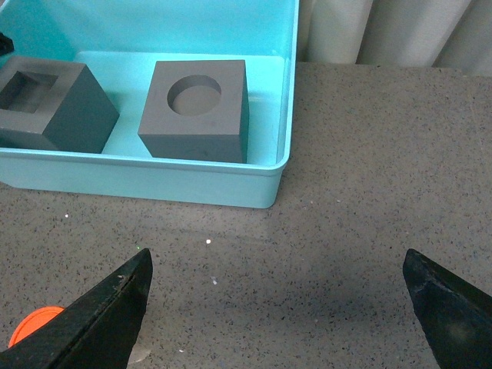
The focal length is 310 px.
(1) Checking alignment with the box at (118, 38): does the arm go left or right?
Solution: Left.
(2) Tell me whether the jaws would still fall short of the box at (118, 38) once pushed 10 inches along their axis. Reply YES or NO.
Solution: YES.
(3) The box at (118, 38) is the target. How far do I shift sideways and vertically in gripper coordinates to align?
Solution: Left 7.1 inches; up 1.6 inches.
